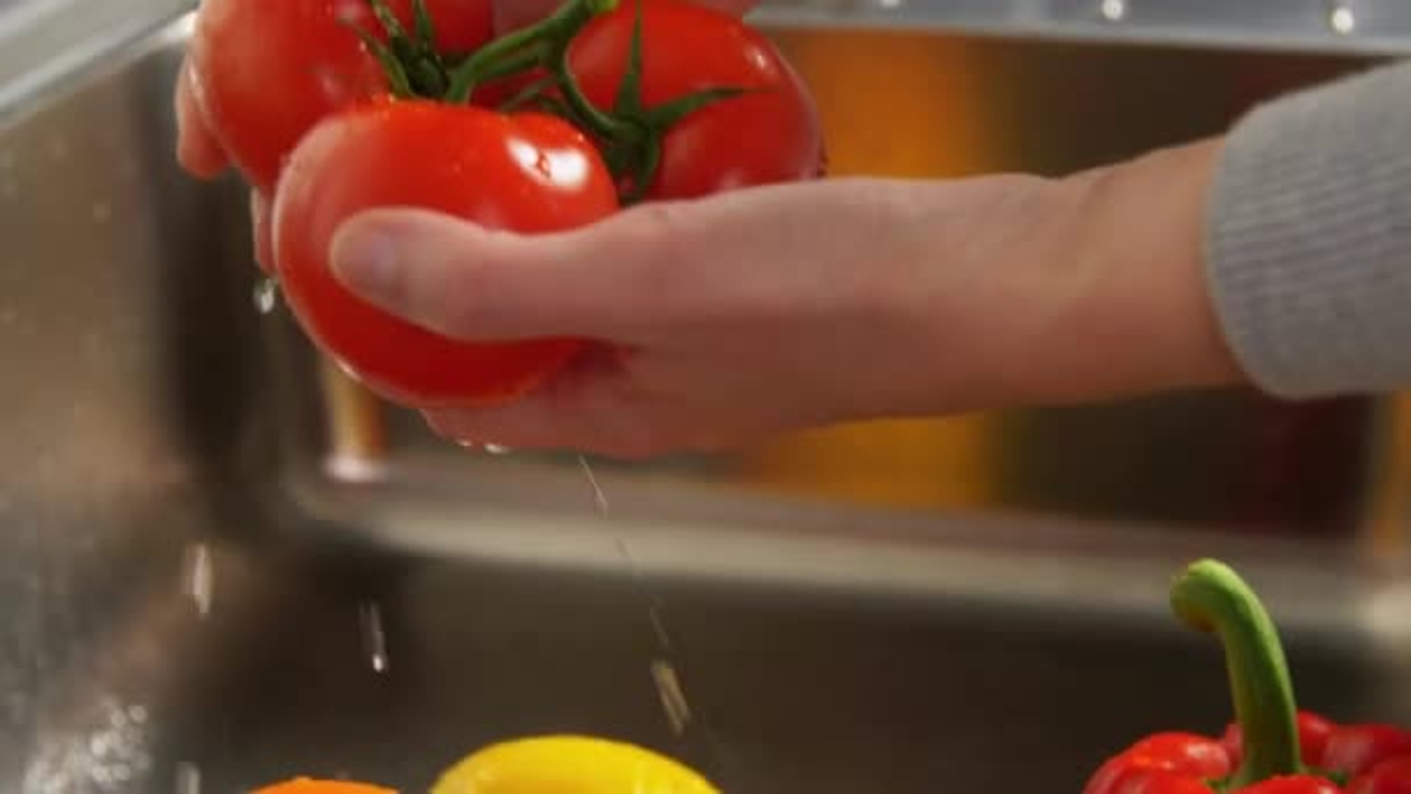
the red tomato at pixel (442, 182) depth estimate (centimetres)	68.4
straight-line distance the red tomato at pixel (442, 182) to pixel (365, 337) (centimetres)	4.0
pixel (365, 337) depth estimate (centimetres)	70.2
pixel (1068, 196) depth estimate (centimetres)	68.5
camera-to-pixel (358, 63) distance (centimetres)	74.1
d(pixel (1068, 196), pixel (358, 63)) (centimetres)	16.7
